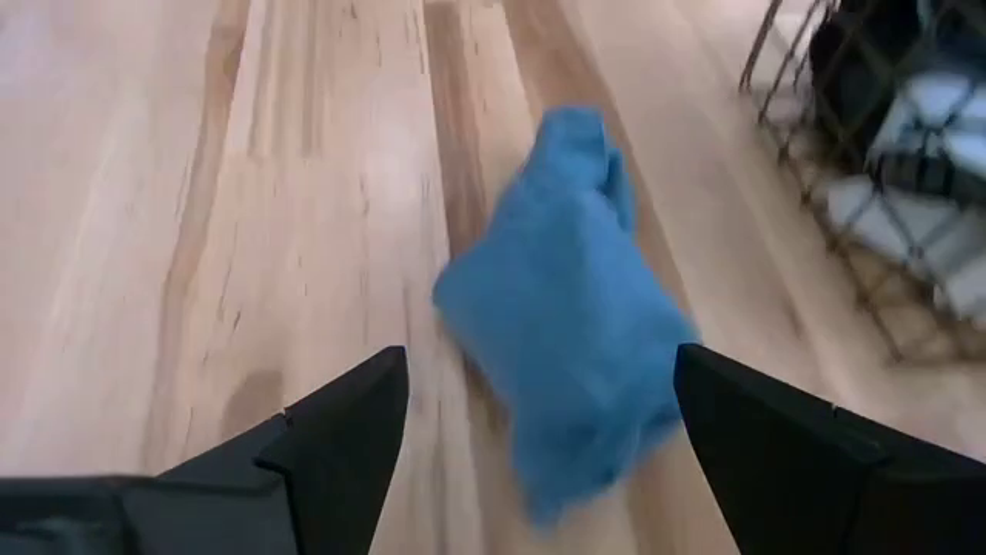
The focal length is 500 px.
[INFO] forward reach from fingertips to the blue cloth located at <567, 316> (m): 0.026
